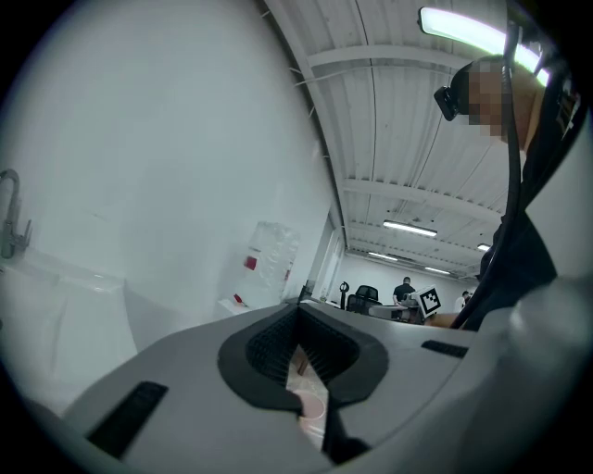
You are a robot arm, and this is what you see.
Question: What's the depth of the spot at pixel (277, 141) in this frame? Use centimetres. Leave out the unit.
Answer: 101.0

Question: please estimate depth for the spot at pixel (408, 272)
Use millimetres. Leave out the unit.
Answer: 3893

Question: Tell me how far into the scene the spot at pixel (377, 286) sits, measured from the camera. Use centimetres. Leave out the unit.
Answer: 390.6

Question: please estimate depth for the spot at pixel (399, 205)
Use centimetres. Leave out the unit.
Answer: 247.7

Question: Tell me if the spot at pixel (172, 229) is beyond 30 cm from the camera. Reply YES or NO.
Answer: YES

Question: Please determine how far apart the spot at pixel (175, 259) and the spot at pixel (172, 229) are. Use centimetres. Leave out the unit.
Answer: 15.2

